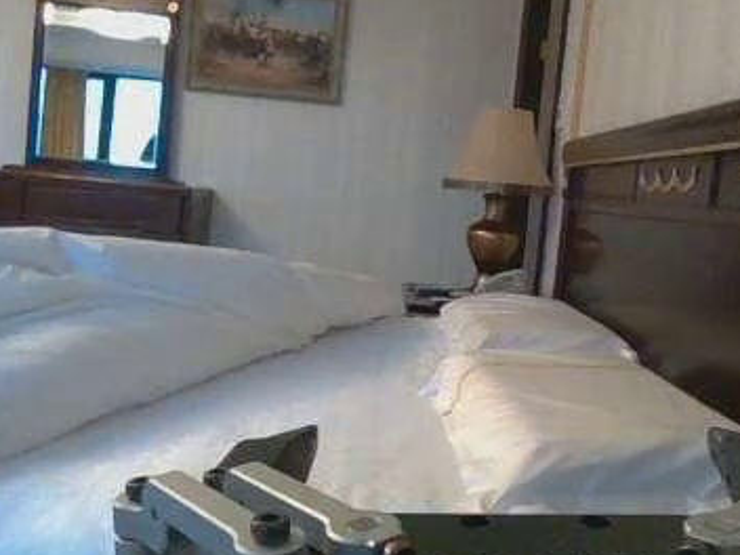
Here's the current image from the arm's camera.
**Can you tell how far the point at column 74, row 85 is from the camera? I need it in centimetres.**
Looks like 441.2 centimetres.

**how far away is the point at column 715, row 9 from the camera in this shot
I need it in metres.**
I'd estimate 1.667 metres.

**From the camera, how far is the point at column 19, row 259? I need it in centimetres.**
Close to 137.1 centimetres.

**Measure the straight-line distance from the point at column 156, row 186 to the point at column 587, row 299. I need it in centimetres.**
About 236.7 centimetres, straight-line.

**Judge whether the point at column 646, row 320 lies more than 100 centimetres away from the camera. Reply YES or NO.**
YES.

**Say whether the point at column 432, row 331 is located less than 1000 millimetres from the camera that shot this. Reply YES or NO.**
NO.

